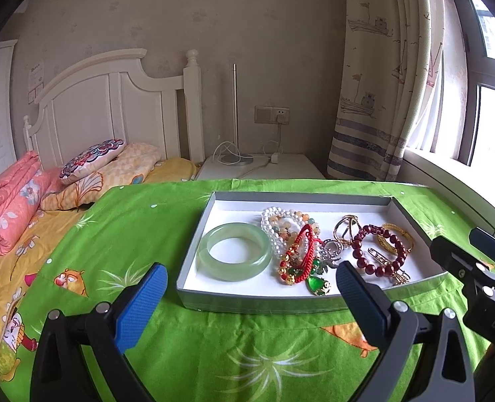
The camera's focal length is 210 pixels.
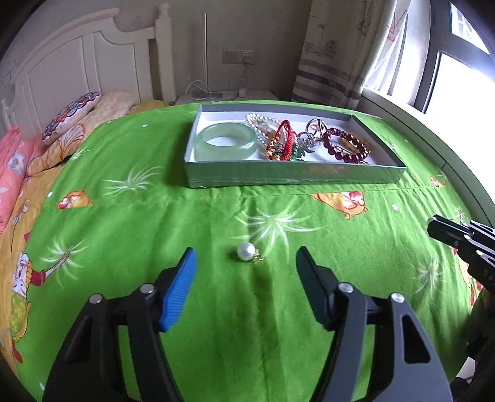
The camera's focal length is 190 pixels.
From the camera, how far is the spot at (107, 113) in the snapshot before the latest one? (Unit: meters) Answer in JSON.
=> {"answer_m": 0.861}
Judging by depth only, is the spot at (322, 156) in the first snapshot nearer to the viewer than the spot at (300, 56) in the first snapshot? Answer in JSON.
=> {"answer": false}
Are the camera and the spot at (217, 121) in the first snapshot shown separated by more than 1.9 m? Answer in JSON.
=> {"answer": false}
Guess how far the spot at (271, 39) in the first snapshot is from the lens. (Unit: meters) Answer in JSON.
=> {"answer_m": 0.764}
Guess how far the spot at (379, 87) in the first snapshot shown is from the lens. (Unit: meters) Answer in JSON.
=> {"answer_m": 0.564}
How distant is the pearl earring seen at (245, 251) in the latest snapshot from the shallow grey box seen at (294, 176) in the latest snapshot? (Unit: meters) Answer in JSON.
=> {"answer_m": 0.097}
